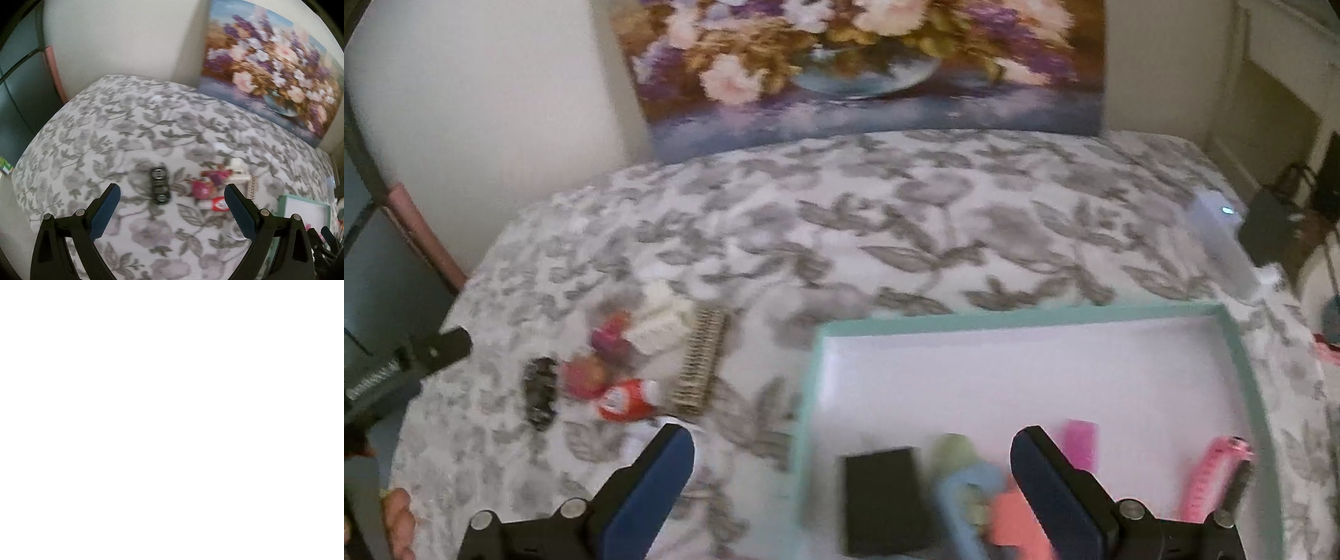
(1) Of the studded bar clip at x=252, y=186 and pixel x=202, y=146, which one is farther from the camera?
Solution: Pixel x=202, y=146.
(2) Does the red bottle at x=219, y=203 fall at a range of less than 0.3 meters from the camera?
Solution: Yep.
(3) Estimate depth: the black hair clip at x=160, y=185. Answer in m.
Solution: 0.222 meters.
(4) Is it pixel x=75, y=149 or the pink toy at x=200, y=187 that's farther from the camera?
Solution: Pixel x=75, y=149.
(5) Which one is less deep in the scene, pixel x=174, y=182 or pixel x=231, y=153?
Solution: Pixel x=174, y=182.
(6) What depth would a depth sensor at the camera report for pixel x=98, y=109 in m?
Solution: 0.384 meters.
